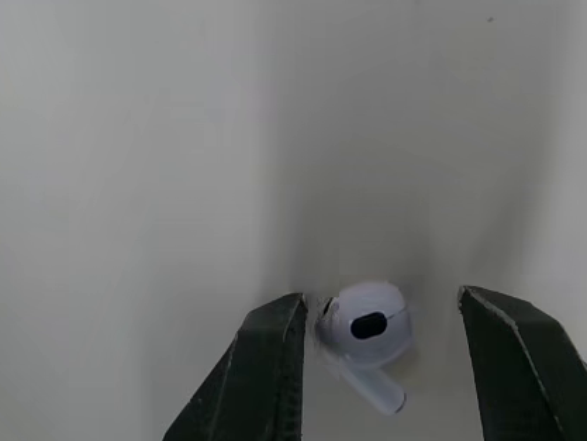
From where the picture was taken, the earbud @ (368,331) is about 0.094 m away.
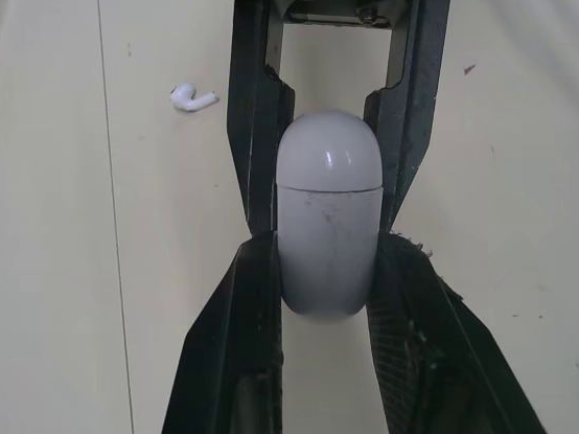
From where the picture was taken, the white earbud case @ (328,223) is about 0.076 m away.
